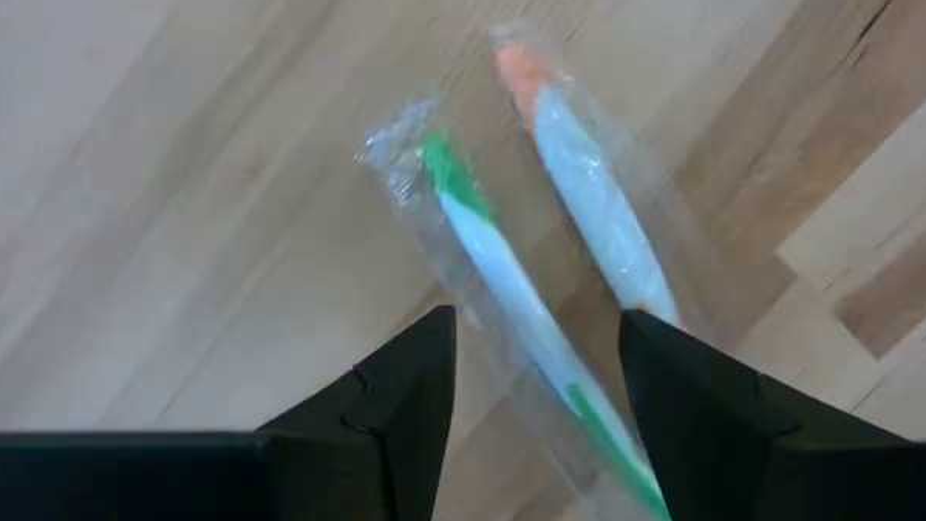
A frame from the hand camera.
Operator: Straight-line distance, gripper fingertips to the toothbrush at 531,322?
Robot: 0.6 cm
